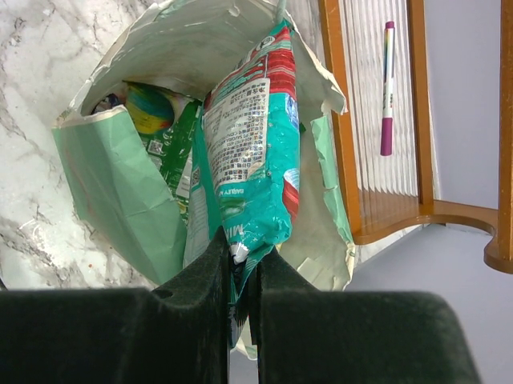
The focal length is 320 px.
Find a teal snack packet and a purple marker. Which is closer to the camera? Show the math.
Teal snack packet: pixel (248, 144), depth ≈ 13.1 cm
Purple marker: pixel (387, 88), depth ≈ 33.8 cm
Depths: 13.1 < 33.8
Closer: teal snack packet
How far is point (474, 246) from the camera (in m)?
0.617
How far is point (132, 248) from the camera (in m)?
0.191
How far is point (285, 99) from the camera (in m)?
0.142
